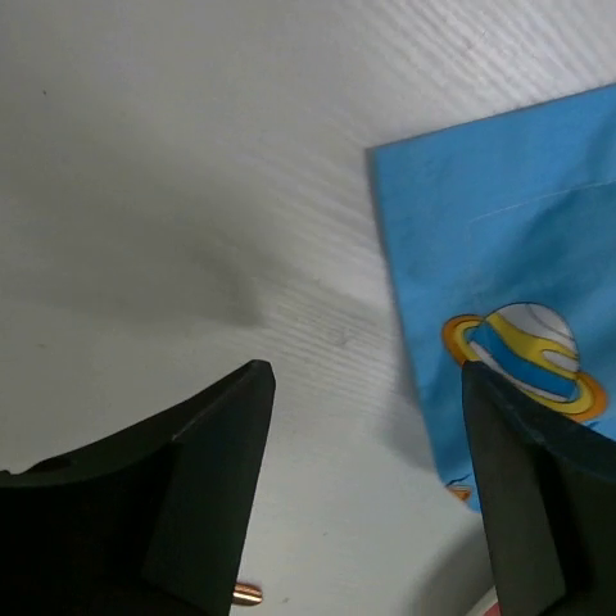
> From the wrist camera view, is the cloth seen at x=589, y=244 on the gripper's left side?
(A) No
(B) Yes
A
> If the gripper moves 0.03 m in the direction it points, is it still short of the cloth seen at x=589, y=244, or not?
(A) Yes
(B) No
A
